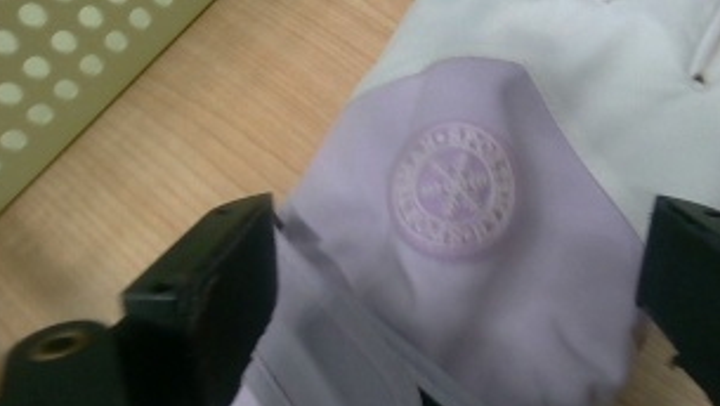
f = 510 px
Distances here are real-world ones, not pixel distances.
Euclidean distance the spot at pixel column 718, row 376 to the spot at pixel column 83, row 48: 9.9 inches.
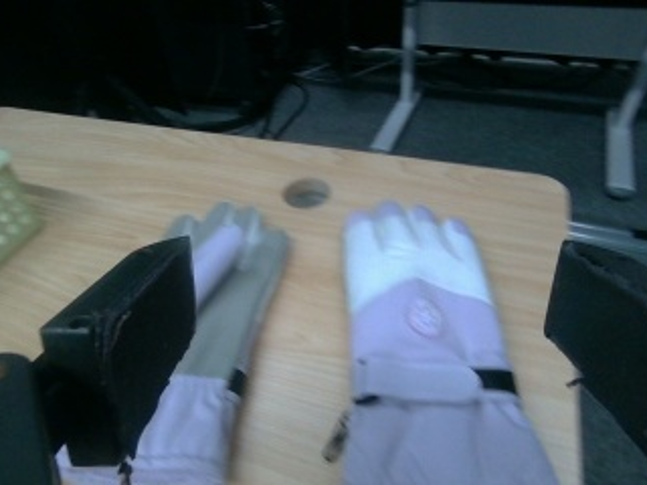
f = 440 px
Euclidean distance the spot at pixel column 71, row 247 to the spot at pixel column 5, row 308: 3.1 inches.
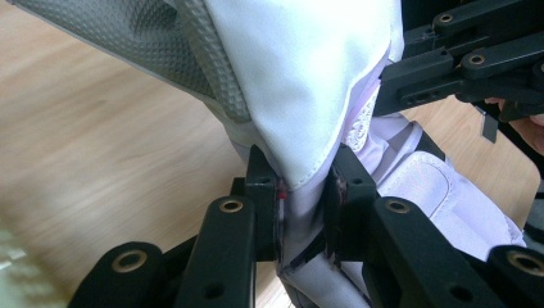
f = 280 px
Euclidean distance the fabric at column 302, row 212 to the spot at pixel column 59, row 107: 10.0 inches.
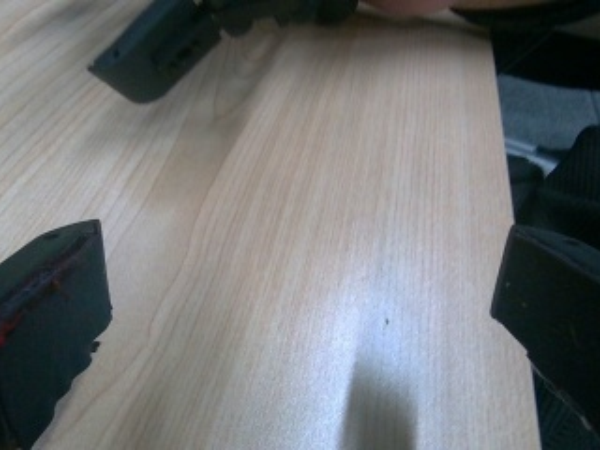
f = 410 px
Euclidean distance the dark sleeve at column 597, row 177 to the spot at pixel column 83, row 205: 9.7 inches.
